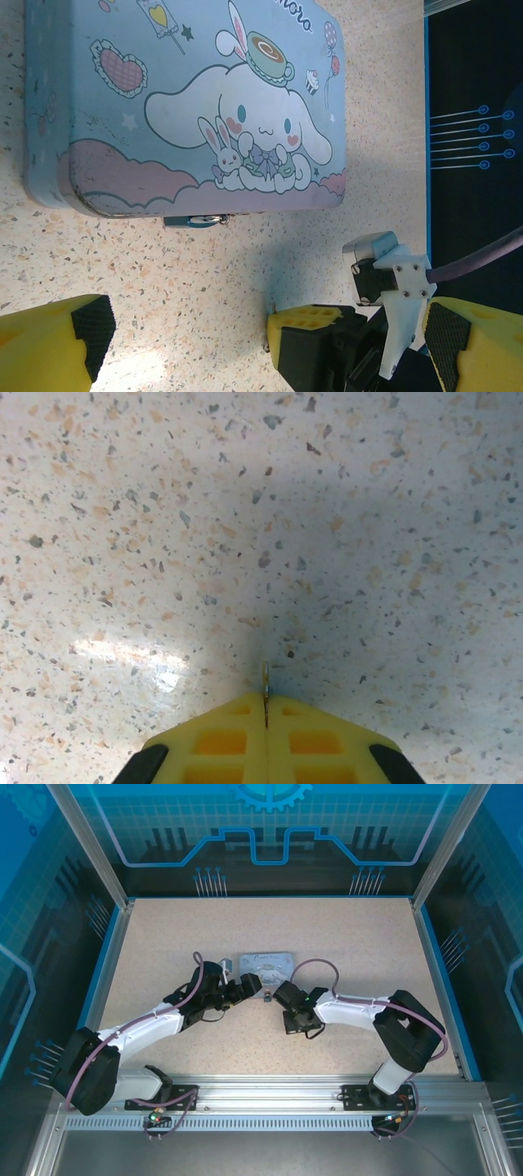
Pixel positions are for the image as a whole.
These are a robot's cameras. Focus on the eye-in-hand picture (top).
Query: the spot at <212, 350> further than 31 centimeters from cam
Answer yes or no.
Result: No.
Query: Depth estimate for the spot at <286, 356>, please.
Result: Roughly 23.0 centimeters.
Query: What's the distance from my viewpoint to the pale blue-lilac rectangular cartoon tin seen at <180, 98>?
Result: Roughly 12.4 centimeters.
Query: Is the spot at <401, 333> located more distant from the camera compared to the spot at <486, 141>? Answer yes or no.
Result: No.
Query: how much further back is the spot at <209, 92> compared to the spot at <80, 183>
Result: Roughly 3.8 centimeters.
